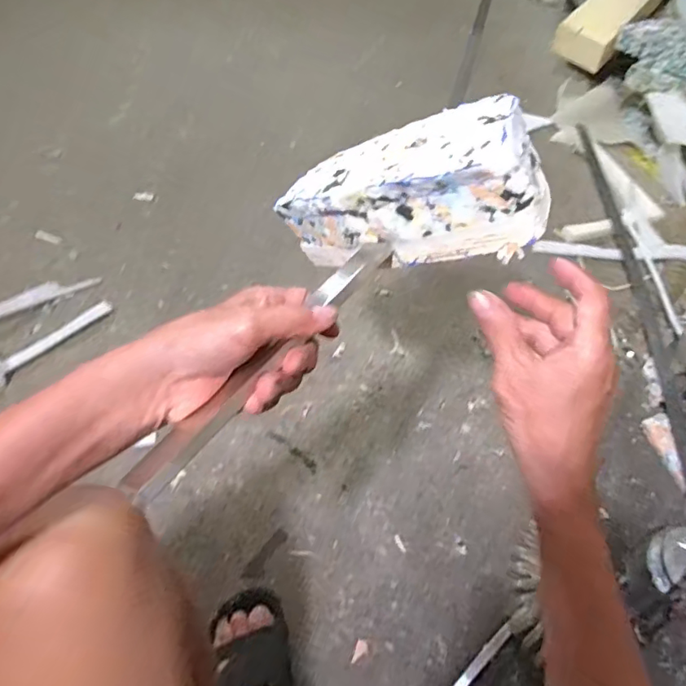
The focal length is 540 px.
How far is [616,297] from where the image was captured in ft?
3.394

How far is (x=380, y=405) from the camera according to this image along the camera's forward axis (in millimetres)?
971

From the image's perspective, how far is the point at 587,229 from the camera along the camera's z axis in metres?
1.111

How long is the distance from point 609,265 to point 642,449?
0.405 metres

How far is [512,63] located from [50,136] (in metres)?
1.336

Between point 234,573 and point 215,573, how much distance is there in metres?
0.025

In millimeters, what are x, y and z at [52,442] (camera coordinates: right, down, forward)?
(-153, 48, 344)

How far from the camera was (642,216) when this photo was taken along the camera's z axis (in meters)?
1.124

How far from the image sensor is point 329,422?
0.963 m

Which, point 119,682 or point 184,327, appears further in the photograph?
point 119,682

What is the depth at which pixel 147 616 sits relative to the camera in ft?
1.424

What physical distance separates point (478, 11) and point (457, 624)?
1919mm

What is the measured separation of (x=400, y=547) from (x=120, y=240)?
858 millimetres

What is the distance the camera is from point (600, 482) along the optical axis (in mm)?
880

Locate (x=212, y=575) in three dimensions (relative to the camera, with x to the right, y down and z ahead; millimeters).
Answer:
(-162, 300, 847)

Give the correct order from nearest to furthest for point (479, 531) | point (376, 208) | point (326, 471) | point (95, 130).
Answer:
point (376, 208)
point (479, 531)
point (326, 471)
point (95, 130)

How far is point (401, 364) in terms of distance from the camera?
1.002m

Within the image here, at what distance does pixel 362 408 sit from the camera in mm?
972

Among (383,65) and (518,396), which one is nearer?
(518,396)

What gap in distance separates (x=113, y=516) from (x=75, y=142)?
129.3 centimetres

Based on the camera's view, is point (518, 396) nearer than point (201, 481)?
Yes

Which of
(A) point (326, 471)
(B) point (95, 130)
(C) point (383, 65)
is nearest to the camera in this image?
(A) point (326, 471)

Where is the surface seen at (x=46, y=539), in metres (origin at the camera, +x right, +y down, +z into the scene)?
(-0.176, 0.114, 0.403)
